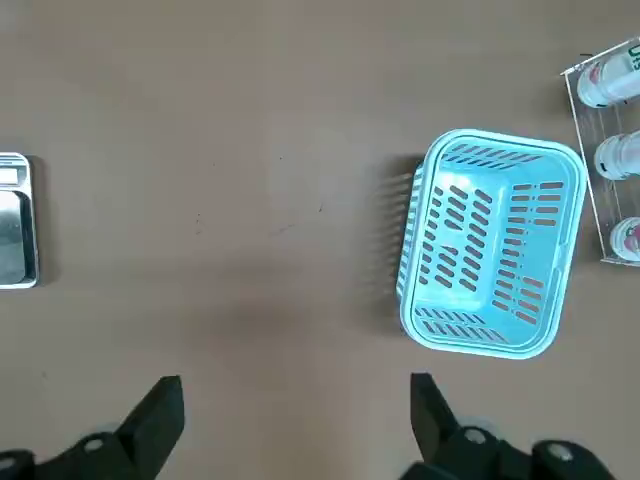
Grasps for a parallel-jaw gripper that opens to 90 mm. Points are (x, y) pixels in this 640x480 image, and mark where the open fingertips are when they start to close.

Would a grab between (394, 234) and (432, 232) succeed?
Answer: Yes

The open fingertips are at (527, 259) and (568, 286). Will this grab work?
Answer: Yes

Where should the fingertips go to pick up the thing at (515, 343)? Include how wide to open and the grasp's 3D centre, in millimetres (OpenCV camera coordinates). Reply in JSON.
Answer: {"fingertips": [[394, 231], [431, 243]], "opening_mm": 50, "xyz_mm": [116, -6, 492]}

